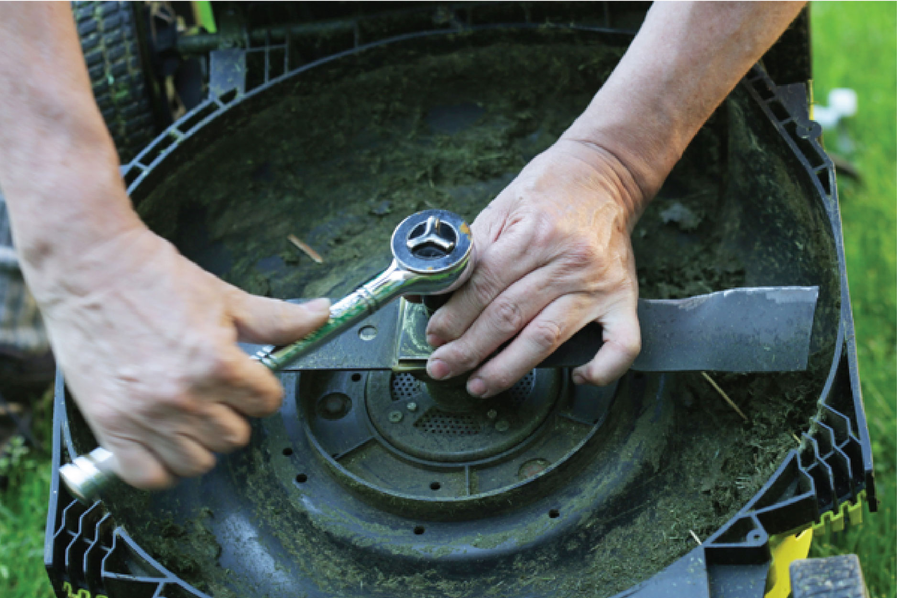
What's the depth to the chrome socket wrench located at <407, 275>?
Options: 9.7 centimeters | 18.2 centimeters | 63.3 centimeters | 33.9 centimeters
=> 63.3 centimeters
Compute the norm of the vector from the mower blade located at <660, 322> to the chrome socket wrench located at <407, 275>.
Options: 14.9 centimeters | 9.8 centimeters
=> 14.9 centimeters
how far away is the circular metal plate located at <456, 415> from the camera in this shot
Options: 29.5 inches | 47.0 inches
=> 29.5 inches
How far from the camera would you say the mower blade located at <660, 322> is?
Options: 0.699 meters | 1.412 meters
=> 0.699 meters
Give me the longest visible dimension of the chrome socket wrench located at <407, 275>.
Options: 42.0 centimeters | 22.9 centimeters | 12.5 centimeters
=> 22.9 centimeters
